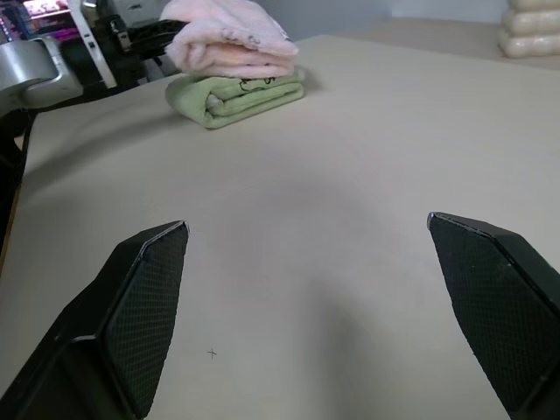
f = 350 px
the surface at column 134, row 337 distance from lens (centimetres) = 6.4
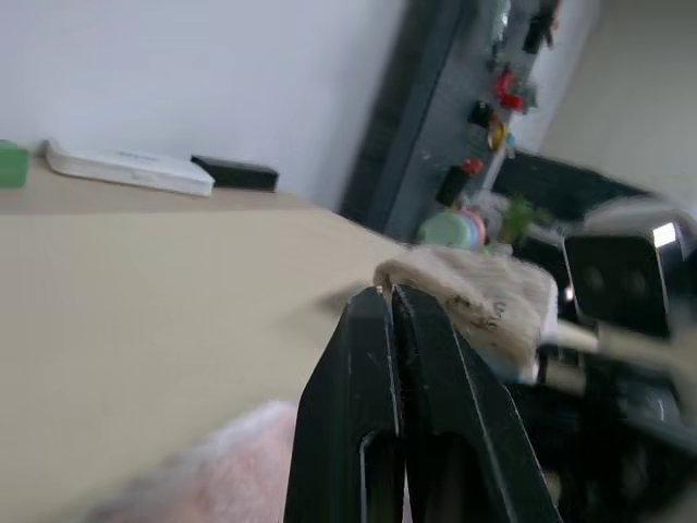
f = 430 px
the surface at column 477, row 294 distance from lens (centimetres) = 37.3
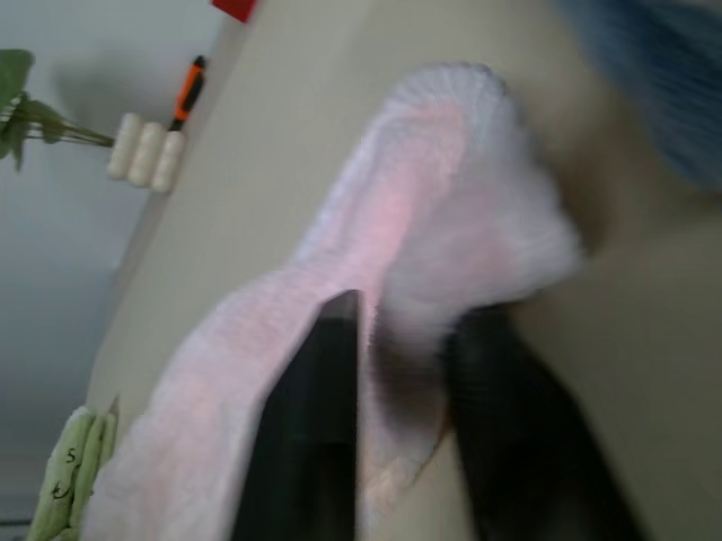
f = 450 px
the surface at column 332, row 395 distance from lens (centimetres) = 6.6
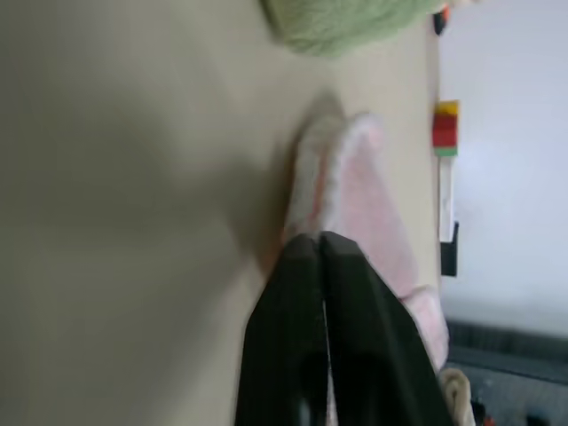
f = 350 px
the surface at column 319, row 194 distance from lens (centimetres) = 10.9
